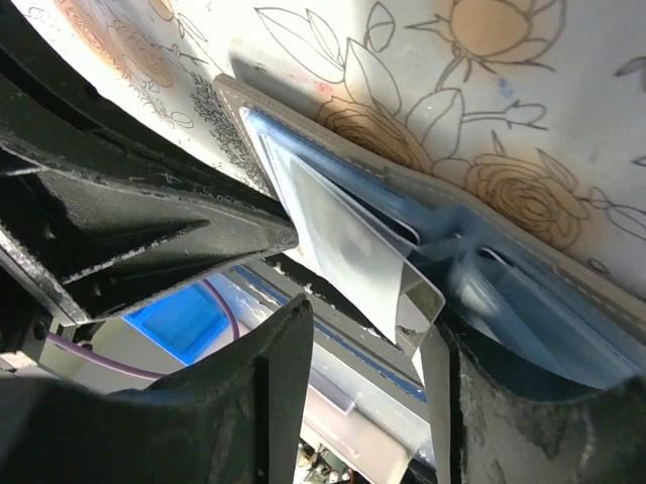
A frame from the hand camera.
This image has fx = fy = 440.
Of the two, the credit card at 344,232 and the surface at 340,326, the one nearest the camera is the credit card at 344,232.
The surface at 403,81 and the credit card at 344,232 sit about 5.5 cm from each other.
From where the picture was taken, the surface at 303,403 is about 12.6 cm away.
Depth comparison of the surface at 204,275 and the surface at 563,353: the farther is the surface at 204,275.
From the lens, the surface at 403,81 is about 8.6 cm away.
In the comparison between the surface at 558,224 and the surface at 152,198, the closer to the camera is the surface at 558,224.
